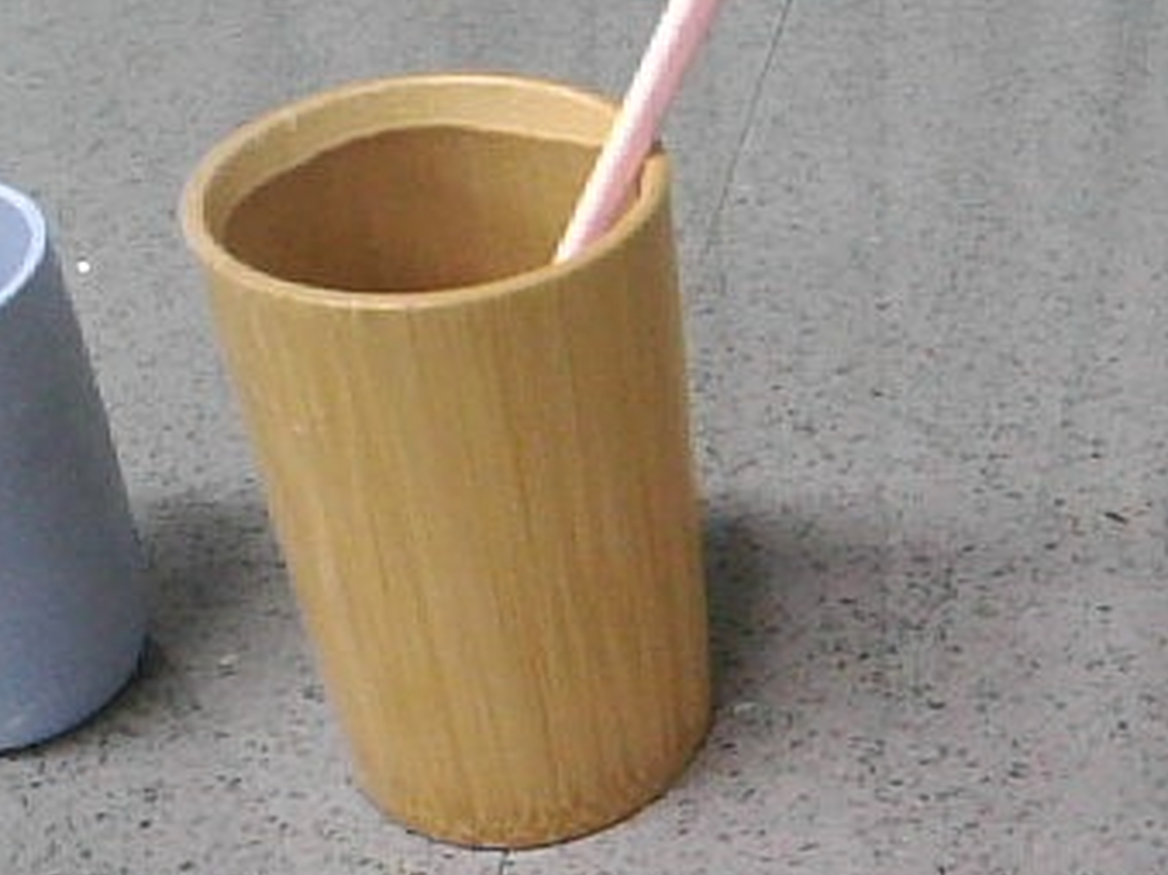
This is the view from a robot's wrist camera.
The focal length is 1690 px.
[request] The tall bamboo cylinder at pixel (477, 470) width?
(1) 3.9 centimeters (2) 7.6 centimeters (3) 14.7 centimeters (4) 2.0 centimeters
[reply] 2
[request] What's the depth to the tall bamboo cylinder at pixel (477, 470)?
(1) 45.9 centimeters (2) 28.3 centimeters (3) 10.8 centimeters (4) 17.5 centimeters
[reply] 2
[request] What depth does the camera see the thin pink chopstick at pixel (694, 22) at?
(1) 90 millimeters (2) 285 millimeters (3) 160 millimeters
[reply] 2
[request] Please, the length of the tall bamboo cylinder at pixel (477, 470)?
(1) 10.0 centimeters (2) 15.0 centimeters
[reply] 2
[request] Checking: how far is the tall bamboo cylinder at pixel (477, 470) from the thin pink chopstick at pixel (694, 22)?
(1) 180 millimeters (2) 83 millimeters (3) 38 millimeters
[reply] 2
